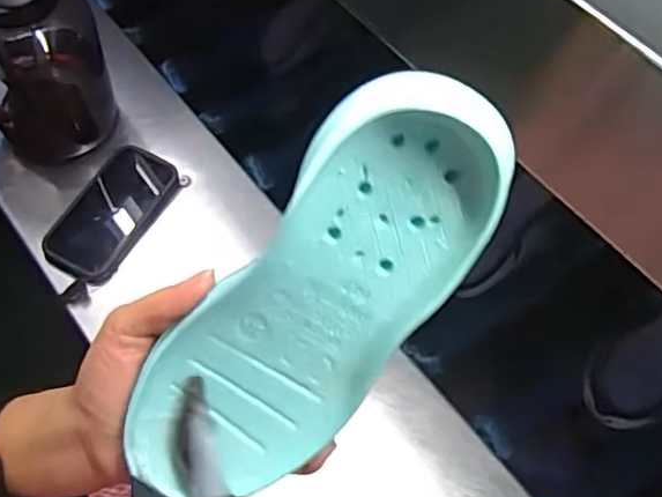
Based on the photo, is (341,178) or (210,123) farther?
(210,123)

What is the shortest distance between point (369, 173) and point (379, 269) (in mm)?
40

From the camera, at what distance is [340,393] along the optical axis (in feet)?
0.973

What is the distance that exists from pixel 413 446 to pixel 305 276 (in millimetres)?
385

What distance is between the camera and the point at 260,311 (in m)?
0.285

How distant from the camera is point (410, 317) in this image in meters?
0.274

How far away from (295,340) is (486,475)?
0.378m

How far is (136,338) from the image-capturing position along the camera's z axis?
29.5cm

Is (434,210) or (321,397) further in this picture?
(321,397)

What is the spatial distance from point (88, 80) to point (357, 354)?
55.4 centimetres

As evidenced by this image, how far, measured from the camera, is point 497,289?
0.760m

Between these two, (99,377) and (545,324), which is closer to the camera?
(99,377)

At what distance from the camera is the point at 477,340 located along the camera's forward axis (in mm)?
748

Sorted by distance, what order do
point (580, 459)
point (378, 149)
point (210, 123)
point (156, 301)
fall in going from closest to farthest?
point (378, 149), point (156, 301), point (580, 459), point (210, 123)

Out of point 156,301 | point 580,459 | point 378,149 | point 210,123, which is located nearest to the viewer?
point 378,149

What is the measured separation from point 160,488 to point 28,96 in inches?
21.73

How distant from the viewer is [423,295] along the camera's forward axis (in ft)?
0.880

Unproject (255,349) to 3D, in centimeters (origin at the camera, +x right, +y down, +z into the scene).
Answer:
(-3.4, 4.5, 29.6)

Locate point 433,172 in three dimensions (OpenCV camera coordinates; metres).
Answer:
(0.038, -0.028, 0.258)

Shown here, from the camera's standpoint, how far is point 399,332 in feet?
0.912

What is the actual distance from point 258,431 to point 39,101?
548 millimetres

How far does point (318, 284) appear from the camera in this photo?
0.914ft

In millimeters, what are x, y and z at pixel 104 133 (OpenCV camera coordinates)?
(-250, -126, 727)
